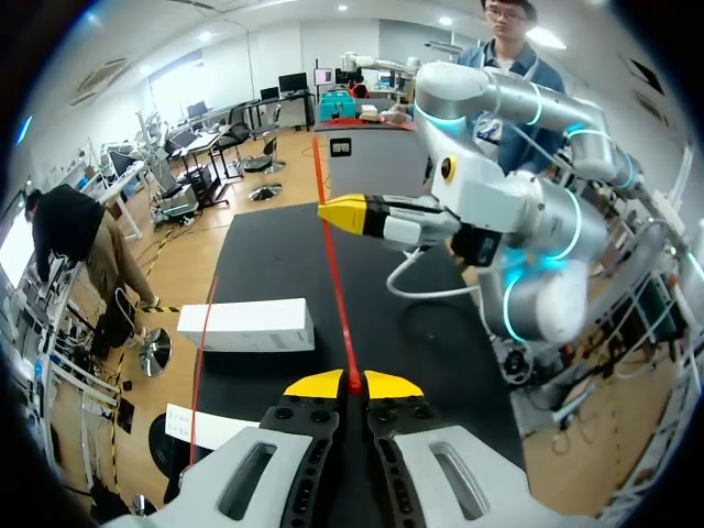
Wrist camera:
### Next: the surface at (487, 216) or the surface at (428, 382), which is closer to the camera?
surface at (487, 216)

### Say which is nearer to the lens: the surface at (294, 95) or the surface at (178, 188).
surface at (178, 188)

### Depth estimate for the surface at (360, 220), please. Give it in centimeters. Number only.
21

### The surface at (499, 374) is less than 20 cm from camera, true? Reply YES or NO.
NO

